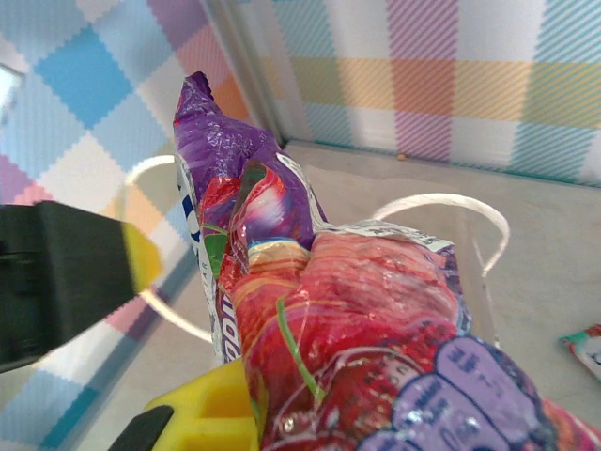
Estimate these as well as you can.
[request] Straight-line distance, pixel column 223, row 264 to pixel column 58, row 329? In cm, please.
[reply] 9.8 cm
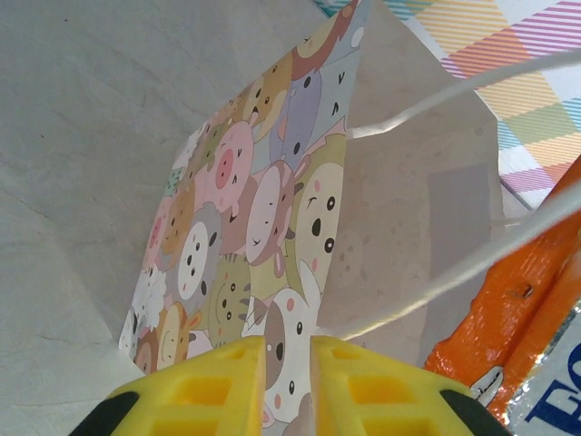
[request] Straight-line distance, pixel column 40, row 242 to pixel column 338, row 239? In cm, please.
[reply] 25.6 cm
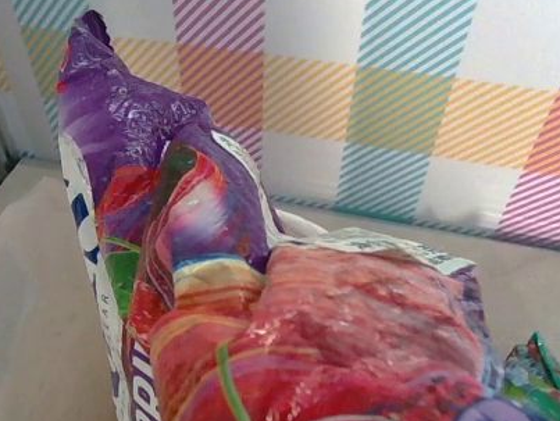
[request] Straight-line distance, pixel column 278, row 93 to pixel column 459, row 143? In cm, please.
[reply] 18.3 cm
